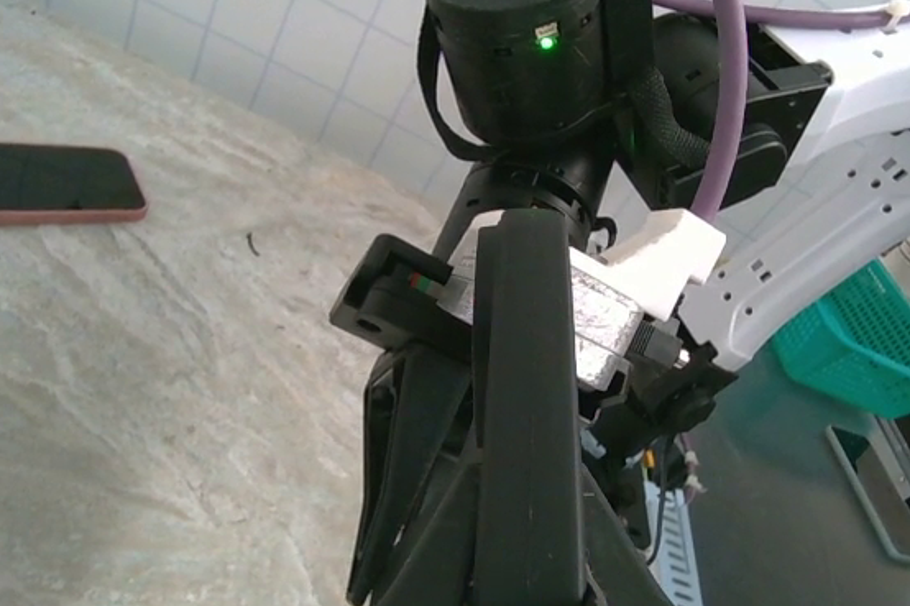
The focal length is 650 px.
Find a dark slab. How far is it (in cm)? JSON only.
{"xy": [526, 404], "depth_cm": 7.5}
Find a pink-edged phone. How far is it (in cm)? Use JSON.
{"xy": [64, 183], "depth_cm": 45.3}
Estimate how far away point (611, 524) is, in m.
0.07
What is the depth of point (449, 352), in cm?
19.8
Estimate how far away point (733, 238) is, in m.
0.78
